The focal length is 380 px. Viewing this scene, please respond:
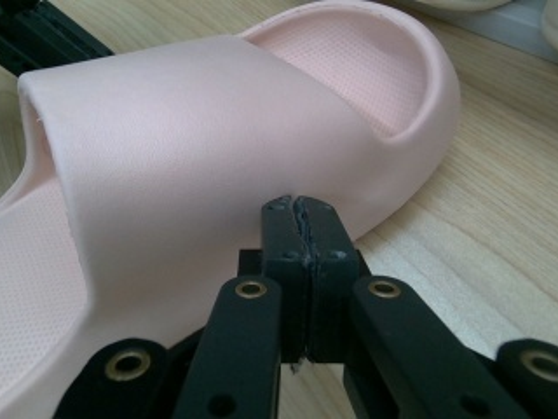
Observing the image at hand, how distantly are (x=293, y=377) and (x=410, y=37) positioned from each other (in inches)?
4.66

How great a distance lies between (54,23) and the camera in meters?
0.16

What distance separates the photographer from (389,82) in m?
0.14

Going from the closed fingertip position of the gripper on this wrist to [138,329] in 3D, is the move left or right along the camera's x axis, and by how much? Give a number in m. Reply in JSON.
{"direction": "left", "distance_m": 0.041}

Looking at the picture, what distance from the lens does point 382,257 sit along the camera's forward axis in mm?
140

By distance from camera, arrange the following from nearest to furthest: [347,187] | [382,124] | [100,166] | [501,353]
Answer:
[501,353] < [100,166] < [347,187] < [382,124]

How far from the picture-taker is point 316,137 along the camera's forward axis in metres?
0.10

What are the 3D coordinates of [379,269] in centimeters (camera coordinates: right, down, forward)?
(3.6, 2.2, 13.8)

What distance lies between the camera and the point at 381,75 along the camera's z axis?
0.14m

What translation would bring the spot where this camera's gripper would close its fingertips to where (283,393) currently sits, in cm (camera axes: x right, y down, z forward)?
(-0.3, 5.5, 1.3)

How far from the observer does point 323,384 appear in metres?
0.12

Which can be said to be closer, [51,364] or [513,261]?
[51,364]

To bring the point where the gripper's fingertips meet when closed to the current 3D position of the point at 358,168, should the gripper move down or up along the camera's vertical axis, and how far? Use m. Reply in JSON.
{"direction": "up", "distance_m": 0.018}

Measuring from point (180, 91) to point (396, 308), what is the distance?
88 mm

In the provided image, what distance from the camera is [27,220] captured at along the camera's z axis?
6.05 inches

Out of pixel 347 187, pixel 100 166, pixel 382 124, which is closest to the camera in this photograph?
pixel 100 166

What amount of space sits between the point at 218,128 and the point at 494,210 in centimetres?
10.5

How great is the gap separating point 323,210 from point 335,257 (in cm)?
2.0

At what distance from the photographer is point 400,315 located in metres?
0.06

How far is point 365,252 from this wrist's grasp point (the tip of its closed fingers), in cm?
4.0

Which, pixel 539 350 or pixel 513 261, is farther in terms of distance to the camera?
pixel 513 261

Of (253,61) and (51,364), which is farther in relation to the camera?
(253,61)

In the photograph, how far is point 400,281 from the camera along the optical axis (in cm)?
7.4

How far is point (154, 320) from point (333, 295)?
51mm

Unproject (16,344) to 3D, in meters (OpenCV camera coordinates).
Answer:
(-0.091, 0.047, 0.126)

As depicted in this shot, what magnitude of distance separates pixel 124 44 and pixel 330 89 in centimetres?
18.2

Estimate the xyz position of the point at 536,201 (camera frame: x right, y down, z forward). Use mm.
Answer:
(91, -3, 137)
